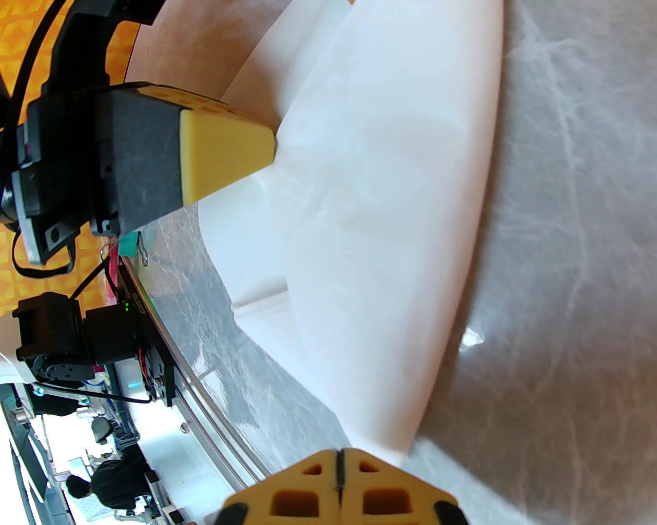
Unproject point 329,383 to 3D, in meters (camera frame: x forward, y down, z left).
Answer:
(0.118, 0.036, 0.001)

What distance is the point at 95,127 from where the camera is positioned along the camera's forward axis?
0.10 m

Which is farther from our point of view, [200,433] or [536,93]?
[200,433]

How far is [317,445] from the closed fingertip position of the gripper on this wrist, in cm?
5.8

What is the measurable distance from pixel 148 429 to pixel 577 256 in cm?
60.0

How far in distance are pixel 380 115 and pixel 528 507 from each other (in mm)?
125

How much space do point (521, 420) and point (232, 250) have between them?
0.465 ft

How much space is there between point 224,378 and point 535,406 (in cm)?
17.3

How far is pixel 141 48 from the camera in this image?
0.982ft

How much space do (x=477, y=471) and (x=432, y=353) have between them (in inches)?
1.68

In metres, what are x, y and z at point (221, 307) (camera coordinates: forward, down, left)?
(0.183, 0.014, 0.060)

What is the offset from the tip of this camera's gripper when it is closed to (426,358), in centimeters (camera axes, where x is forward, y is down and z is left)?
(0.0, -2.8, -2.4)

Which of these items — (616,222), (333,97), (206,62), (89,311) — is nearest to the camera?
(616,222)

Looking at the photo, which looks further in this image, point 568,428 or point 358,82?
point 358,82

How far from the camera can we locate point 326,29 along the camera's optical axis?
10.1cm

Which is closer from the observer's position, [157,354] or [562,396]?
[562,396]

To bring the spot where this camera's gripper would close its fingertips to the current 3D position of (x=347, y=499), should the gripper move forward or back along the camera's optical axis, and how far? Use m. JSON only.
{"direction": "back", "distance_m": 0.027}

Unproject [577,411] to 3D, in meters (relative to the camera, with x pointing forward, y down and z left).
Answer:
(0.064, 0.033, -0.062)

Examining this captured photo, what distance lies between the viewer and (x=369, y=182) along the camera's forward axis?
0.10 m

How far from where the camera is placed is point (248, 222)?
5.86 inches

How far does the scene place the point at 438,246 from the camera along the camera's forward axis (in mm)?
83

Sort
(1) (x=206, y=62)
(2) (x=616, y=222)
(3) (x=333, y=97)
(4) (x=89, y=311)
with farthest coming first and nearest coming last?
(4) (x=89, y=311), (1) (x=206, y=62), (3) (x=333, y=97), (2) (x=616, y=222)

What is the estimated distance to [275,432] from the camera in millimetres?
166

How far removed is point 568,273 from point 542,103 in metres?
0.04

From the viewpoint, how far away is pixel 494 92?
6.8cm

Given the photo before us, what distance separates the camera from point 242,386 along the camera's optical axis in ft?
0.60

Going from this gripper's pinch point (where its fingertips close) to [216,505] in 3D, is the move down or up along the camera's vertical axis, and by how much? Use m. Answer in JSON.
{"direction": "down", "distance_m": 0.186}
